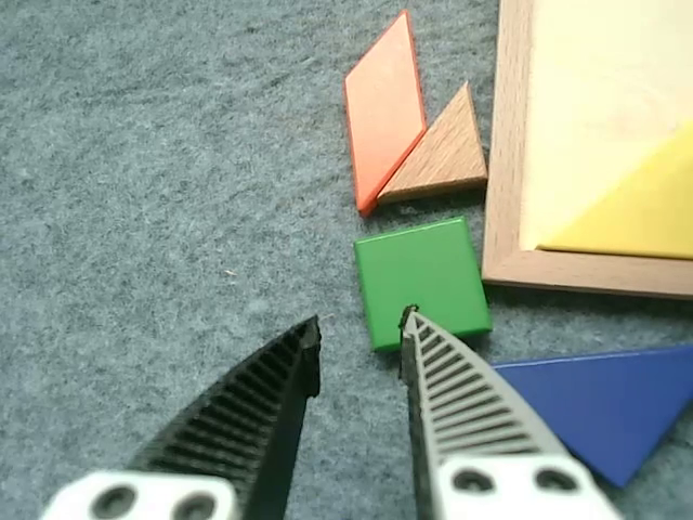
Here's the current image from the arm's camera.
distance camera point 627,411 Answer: about 12.6 cm
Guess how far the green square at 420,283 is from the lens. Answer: about 14.5 cm
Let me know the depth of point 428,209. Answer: about 15.9 cm
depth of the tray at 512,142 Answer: about 14.9 cm
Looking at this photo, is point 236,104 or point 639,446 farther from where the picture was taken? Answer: point 236,104
